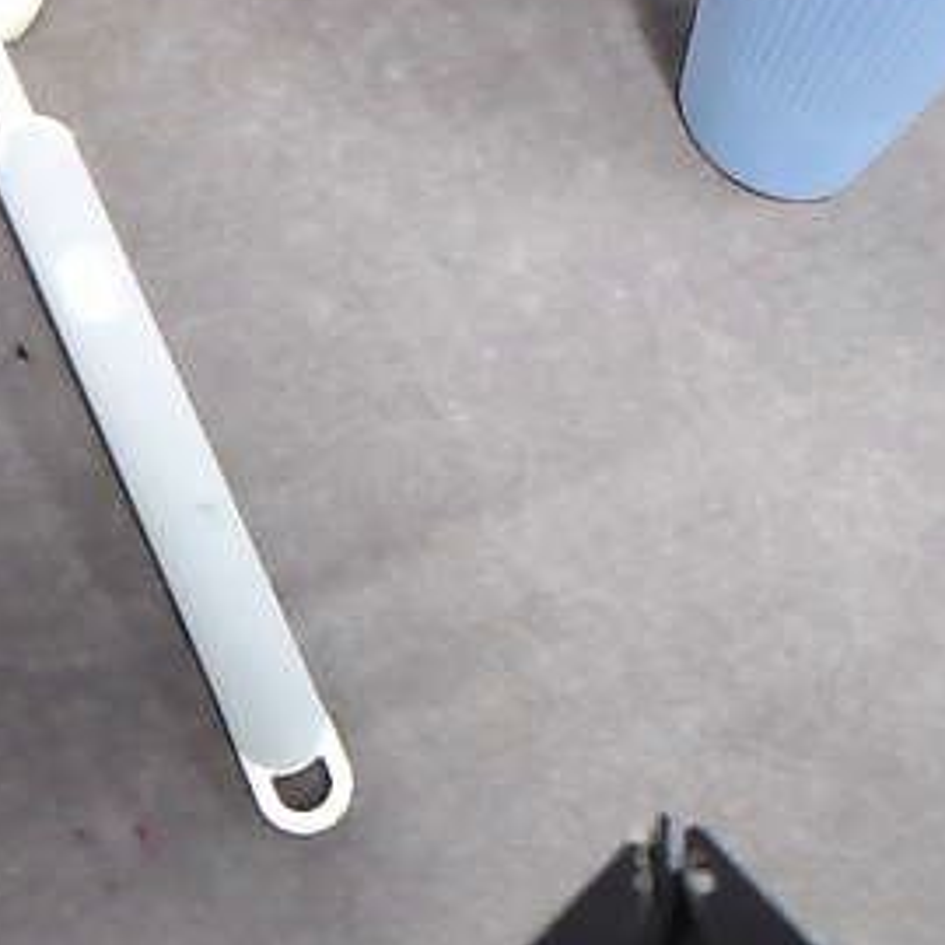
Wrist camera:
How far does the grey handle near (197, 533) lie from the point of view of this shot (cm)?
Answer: 32.5
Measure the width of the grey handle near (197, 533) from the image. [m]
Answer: 0.018
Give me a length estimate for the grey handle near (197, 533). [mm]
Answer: 168
